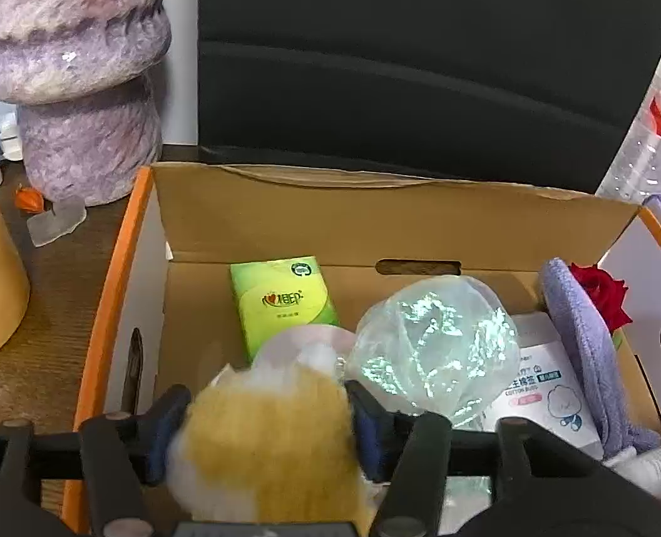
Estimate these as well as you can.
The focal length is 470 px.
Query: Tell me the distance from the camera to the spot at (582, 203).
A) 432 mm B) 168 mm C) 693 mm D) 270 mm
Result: D) 270 mm
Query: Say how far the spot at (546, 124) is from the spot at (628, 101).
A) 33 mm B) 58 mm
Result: B) 58 mm
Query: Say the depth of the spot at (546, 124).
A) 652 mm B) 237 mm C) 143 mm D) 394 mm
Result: B) 237 mm
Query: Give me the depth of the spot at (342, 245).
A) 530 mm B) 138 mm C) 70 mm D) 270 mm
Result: D) 270 mm
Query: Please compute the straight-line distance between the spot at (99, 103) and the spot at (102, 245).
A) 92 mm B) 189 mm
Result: A) 92 mm
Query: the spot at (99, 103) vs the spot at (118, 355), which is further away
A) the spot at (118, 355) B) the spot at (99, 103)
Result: B) the spot at (99, 103)
